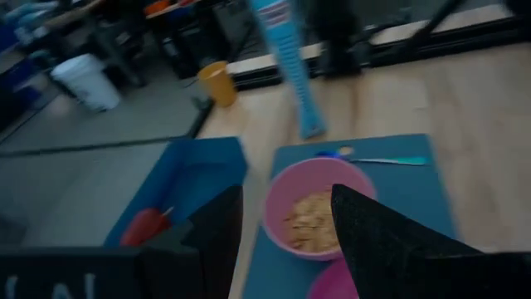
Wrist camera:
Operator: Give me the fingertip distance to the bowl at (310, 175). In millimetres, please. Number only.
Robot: 316
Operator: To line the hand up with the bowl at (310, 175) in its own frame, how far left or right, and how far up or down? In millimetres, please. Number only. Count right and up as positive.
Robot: (56, -122)
